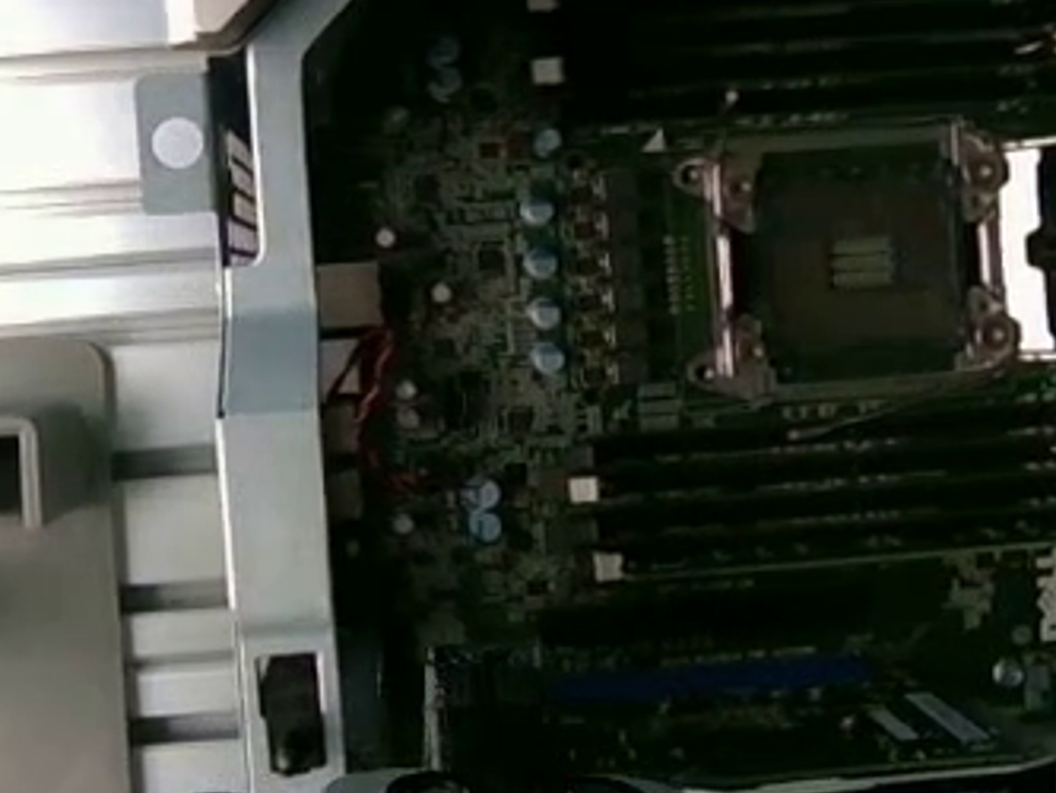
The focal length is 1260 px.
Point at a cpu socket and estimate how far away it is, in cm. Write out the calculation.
Pixel: (851, 242)
Endpoints: (711, 270), (996, 251)
Span in the image = √((996 - 711)² + (270 - 251)²) = 286 px
Actual span ≈ 8.2 cm
Distance = focal length × actual span / span in the image = 1260 × 8.2 / 286 = 36.1 cm
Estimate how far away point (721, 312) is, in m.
0.354
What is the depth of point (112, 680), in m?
0.366
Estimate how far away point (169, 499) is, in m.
0.372
